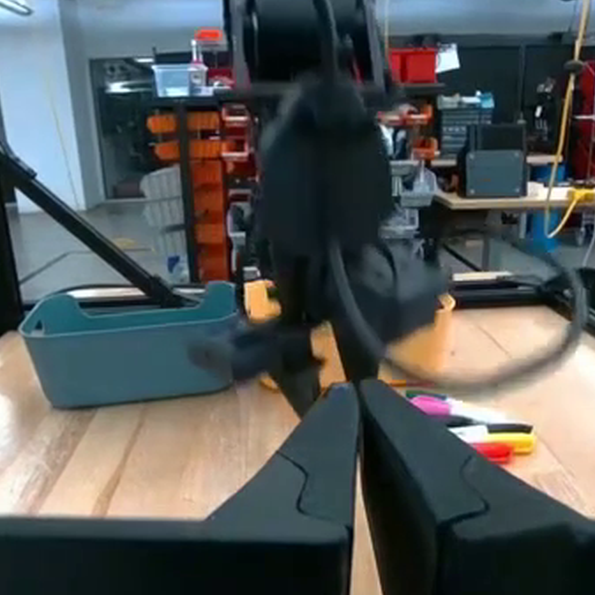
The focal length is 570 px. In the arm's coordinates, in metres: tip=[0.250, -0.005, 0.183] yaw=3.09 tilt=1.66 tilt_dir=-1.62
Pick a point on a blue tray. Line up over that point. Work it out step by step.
Blue tray: pixel (110, 357)
Where the gripper would land: below the image
Offset right in the image ≈ -0.186 m
Offset up in the image ≈ 0.382 m
Image right, in the arm's axes = (cos(yaw), sin(yaw)) = (cos(3.09), sin(3.09)) = (-0.999, 0.052)
Image up, in the arm's axes = (-sin(yaw), cos(yaw)) = (-0.052, -0.999)
Move = offset right * image right + offset up * image up = -0.186 * (-0.999, 0.052) + 0.382 * (-0.052, -0.999) = (0.166, -0.391) m
Target = tip + move = (0.250, -0.005) + (0.166, -0.391) = (0.416, -0.396) m
Length of the move = sqrt(0.166^2 + (-0.391)^2) = 0.425 m
Lined up to begin with (within 0.02 m)? 0.425 >= 0.02, so no
